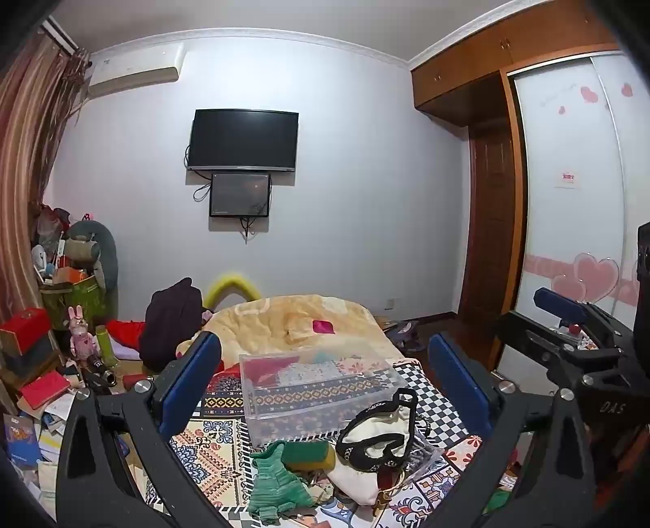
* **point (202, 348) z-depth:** 0.1 metres
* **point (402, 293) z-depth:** 2.1 metres
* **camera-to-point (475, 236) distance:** 2.1 metres
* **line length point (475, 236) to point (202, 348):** 2.5 metres
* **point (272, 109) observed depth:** 1.5 metres
